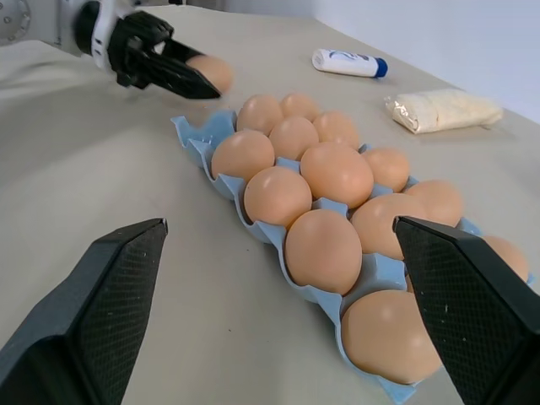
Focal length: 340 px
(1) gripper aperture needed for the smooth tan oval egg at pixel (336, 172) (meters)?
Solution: ~0.051 meters.
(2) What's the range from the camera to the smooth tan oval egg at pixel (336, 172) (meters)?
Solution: ~0.219 meters.
